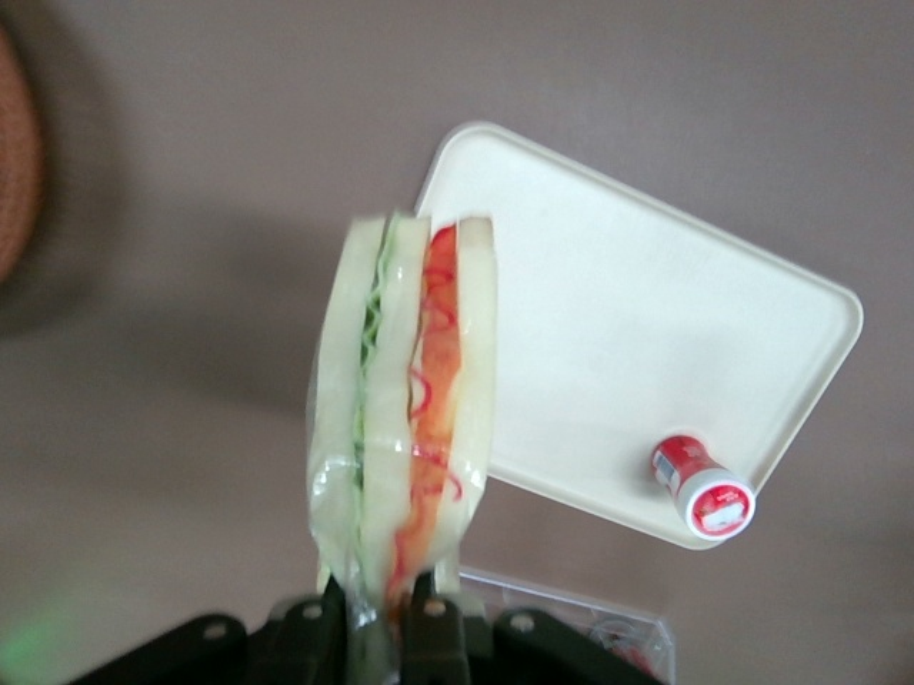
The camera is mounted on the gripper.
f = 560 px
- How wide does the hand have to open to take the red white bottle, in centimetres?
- ~4.8 cm
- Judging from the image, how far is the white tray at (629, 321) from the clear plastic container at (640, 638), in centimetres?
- ~33.1 cm
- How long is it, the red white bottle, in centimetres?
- ~9.4 cm
